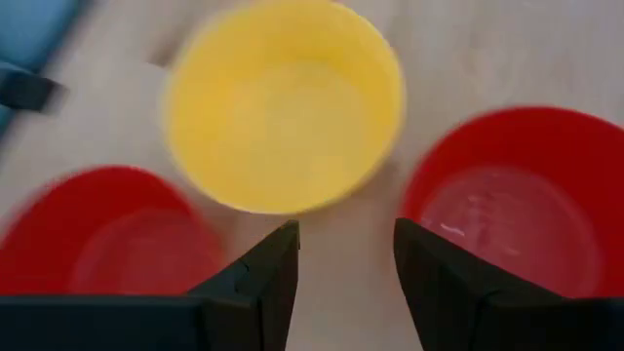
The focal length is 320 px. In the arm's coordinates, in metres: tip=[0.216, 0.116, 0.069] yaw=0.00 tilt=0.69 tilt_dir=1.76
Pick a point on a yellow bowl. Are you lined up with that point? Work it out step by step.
Yellow bowl: pixel (283, 102)
Going straight down, the gripper lands at: (352, 251)
Error right in the image ≈ -0.040 m
Error up in the image ≈ 0.090 m
Image right, in the arm's axes = (cos(yaw), sin(yaw)) = (cos(0.00), sin(0.00)) = (1.000, 0.000)
Image up, in the arm's axes = (-sin(yaw), cos(yaw)) = (0.000, 1.000)
Move = error right × image right + error up × image up = -0.040 × (1.000, 0.000) + 0.090 × (0.000, 1.000) = (-0.040, 0.090) m
Goal = tip + move = (0.216, 0.116) + (-0.040, 0.090) = (0.176, 0.206) m
Distance to move = √((-0.040)² + 0.090²) = 0.098 m
Lined up (within 0.02 m)? 0.098 ≥ 0.02, so no
